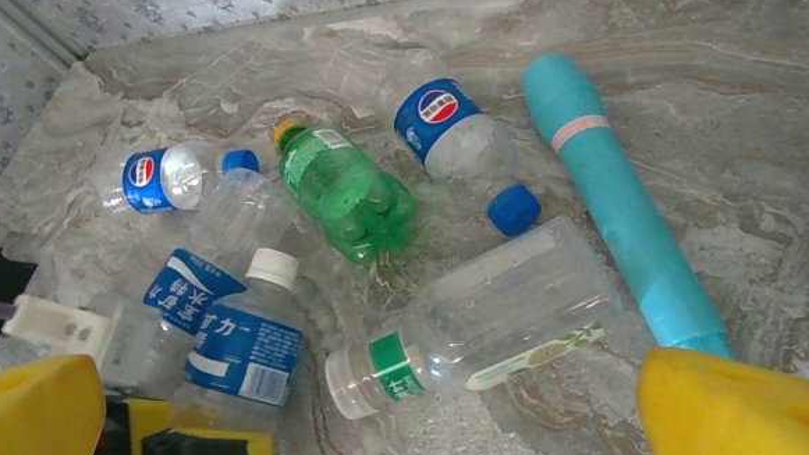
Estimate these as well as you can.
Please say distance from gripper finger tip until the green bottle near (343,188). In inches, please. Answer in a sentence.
I estimate 10.4 in.
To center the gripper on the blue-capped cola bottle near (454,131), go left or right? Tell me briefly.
Right, as far as I can tell.
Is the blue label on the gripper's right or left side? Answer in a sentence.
I'd say left.
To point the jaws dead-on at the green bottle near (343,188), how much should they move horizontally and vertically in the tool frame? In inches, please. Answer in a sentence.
Aligning the claw with the green bottle near (343,188) in the gripper frame takes 0.6 in left and 3.5 in down.
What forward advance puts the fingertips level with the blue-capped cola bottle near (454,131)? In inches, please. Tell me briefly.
Close to 10.3 in.
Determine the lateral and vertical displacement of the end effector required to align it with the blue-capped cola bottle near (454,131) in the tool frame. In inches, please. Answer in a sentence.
It's 2.3 in right and 2.1 in down in the gripper's frame.
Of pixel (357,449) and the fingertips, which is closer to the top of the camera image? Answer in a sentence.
The fingertips are closer to the top edge than pixel (357,449).
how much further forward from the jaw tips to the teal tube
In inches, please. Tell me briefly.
Approx. 7.8 in.
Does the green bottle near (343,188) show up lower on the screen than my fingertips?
No.
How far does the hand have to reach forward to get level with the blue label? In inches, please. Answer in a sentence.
That'd be 6.6 in.
